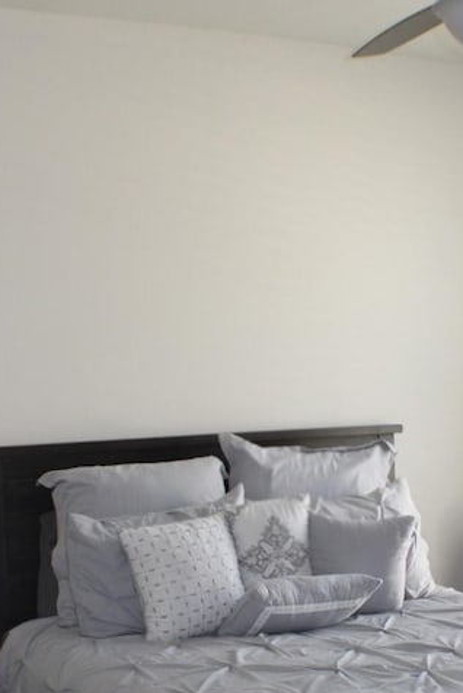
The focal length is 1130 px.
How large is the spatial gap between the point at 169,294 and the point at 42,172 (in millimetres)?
579

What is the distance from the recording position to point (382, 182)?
171 inches

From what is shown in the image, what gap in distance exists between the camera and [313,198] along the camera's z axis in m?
4.20

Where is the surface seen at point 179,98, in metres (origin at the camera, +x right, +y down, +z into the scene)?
(-0.17, -0.84, 3.97)

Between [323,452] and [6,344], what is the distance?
1.12 metres

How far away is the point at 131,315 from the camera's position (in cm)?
386

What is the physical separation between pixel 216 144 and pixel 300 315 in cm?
67

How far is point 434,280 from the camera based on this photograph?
4.44 m

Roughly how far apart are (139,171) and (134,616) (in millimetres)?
1526

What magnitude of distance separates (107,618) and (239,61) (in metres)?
2.01

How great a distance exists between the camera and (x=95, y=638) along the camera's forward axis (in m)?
3.17

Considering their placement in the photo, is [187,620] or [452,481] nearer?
[187,620]

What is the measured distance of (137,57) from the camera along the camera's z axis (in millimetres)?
3900

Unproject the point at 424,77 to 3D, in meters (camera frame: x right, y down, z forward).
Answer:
(0.74, -1.03, 4.43)

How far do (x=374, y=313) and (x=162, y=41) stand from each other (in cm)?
124

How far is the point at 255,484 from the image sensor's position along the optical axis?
12.2ft

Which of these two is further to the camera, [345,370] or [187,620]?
[345,370]

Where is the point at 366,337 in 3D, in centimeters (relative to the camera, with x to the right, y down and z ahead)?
(51, -3, 429)

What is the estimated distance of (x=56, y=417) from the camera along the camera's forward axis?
12.2 feet

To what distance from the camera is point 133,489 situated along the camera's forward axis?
3.52 m

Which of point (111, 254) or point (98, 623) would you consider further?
point (111, 254)

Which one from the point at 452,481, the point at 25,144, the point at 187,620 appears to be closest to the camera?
the point at 187,620

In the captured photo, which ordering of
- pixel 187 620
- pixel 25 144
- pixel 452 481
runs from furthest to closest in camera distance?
1. pixel 452 481
2. pixel 25 144
3. pixel 187 620
